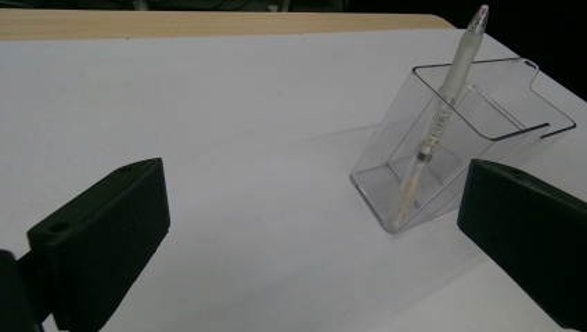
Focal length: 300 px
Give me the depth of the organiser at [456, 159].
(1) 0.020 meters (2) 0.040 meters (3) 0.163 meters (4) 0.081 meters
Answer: 3
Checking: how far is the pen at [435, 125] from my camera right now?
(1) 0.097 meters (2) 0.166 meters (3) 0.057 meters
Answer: 2
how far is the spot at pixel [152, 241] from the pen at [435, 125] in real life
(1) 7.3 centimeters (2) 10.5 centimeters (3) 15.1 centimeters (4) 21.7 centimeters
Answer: 3
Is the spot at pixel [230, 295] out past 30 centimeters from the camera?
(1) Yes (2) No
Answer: 2
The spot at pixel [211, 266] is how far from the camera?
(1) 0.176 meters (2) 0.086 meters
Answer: 1
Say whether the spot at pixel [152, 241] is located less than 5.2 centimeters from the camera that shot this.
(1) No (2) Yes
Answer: 1
